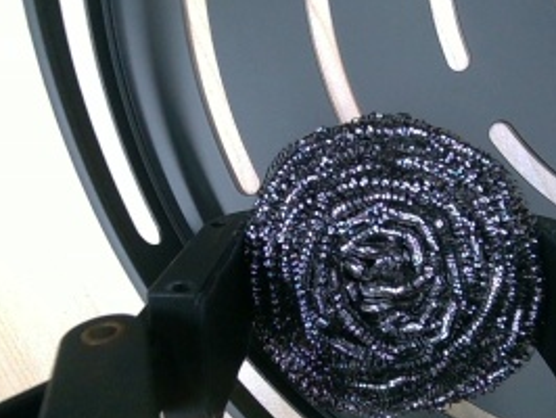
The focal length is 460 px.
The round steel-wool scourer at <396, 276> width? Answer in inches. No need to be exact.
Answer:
The round steel-wool scourer at <396, 276>: about 2 in.
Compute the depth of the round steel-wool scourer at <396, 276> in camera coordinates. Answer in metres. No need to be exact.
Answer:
Approximately 0.08 m.
